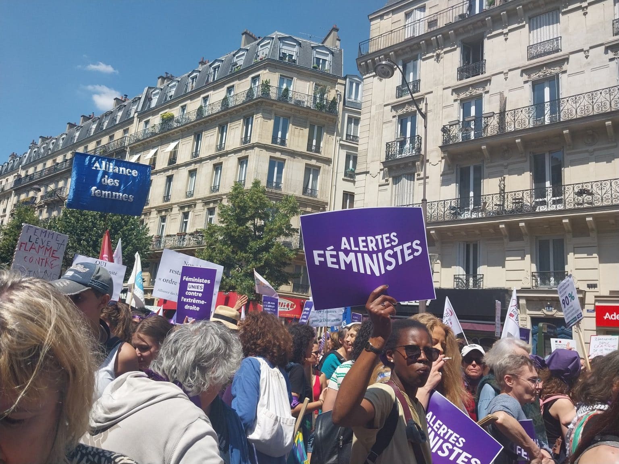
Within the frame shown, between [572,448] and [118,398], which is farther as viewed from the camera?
[572,448]

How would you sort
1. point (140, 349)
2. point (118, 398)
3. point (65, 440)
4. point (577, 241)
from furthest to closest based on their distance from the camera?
point (577, 241)
point (140, 349)
point (118, 398)
point (65, 440)

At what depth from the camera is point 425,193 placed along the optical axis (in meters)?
19.4

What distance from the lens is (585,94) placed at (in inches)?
671

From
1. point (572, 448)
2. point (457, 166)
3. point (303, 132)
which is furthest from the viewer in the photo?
point (303, 132)

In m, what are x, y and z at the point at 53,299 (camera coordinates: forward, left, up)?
(1.24, 0.67, -0.18)

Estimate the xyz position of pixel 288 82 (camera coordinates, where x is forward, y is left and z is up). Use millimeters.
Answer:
(34188, 1532, 10813)

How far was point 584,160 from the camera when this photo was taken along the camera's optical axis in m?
17.0

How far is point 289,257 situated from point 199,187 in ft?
38.5

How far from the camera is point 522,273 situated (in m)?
17.7

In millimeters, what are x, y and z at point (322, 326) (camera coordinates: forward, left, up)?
(10992, -305, -2191)

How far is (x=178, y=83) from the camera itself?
41.7 m

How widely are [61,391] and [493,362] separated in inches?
137

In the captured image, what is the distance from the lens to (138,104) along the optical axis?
45219 millimetres

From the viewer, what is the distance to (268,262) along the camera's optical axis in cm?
2598

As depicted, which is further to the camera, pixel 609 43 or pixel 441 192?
pixel 441 192

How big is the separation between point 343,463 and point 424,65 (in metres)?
22.5

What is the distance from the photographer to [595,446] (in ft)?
6.05

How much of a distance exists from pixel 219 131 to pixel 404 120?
1720 cm

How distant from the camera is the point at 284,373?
12.6 ft

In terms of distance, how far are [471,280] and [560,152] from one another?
5.86 metres

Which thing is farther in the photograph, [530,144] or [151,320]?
[530,144]

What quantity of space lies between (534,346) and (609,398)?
52.7ft
